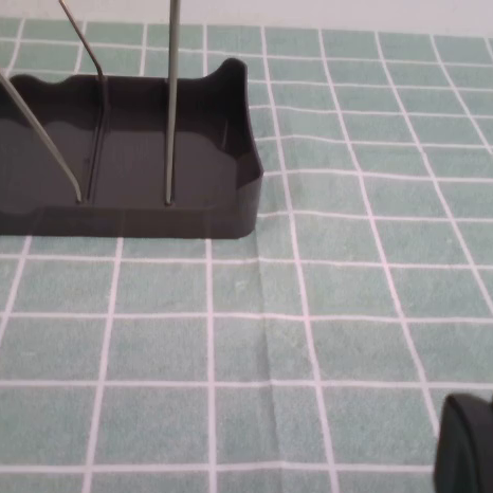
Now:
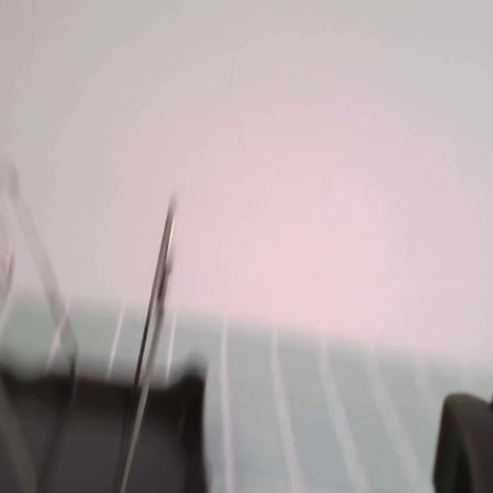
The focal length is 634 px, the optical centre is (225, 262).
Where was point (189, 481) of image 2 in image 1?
[241, 167]
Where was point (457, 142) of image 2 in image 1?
out of view
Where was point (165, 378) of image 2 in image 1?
[202, 70]
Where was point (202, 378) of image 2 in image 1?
[243, 61]
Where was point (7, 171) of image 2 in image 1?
out of view
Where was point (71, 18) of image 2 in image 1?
out of view
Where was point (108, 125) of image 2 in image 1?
out of view
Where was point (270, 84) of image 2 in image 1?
out of view
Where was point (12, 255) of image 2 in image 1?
out of view
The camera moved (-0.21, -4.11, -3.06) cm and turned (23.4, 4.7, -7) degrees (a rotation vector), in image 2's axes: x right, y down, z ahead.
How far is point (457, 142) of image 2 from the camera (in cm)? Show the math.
In image 1: out of view, so can't triangulate
Estimated depth ≈ 54.2 cm
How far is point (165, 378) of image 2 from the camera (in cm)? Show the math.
In image 1: (202, 70)
Lens distortion: small
With the camera's turn undone = (202, 70) rotated by (-23.4, -4.7, 7) degrees = (158, 330)
Parallax in y = 330 − 378 = -48 px
Pixels from centre = 330 − 262 = 68 px
Depth = (focal length × move down − pixels from centre × move ahead) / parallax = (634 × (-4.11) − 68 × (-3.06)) / (-48) = (-2605.74 − (-208.08)) / (-48) = -2397.66 / (-48) = 50.0 cm
